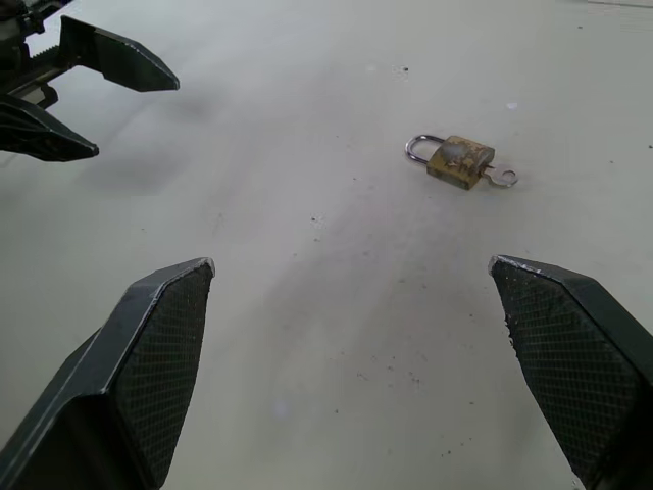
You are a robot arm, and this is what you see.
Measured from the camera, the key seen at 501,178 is 18.5 centimeters away.
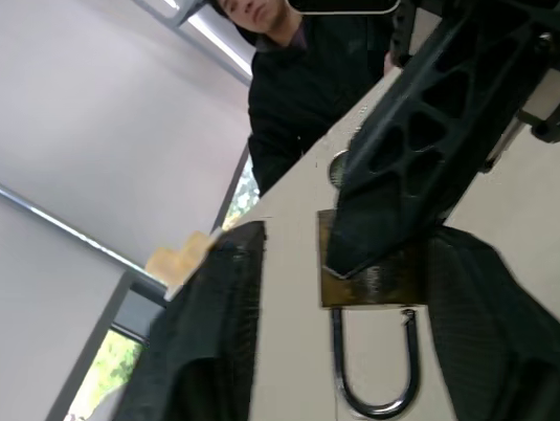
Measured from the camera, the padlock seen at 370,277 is 9.2 centimeters away.
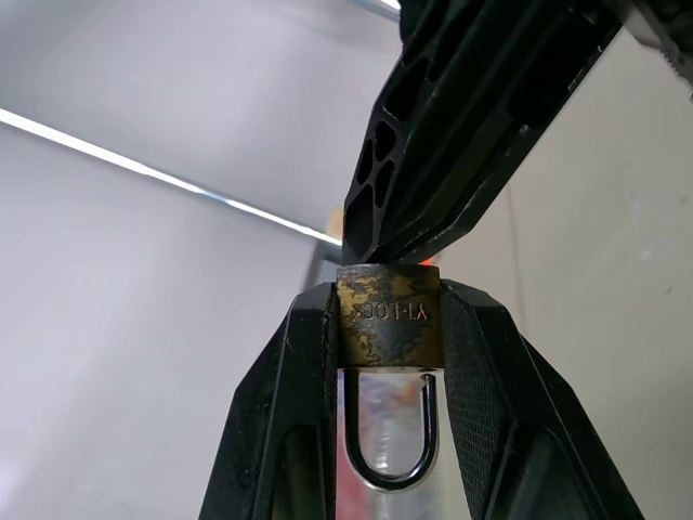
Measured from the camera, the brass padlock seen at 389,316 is 9.2 centimeters away.
